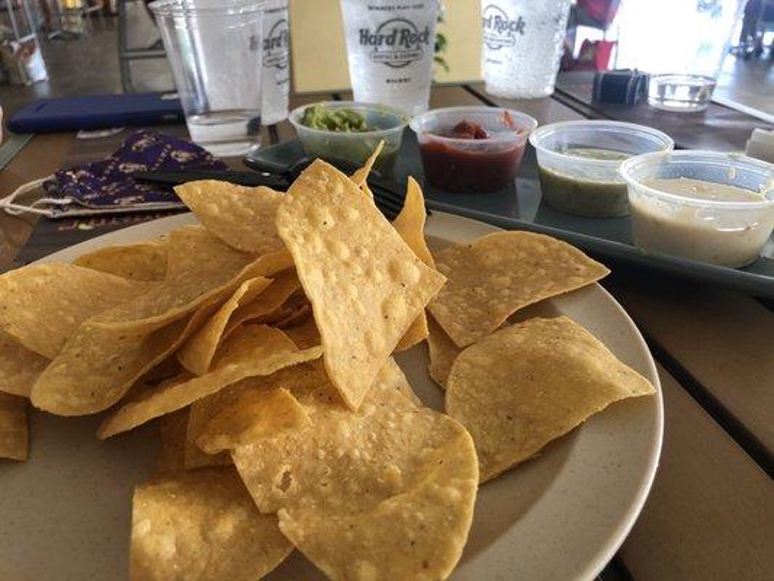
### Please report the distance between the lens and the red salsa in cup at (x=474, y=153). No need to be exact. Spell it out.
five hundred fourteen millimetres

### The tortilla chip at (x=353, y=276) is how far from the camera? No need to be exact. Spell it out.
three hundred seventy-eight millimetres

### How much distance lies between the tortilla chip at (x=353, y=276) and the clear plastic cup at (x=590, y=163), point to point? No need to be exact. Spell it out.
one hundred seventy millimetres

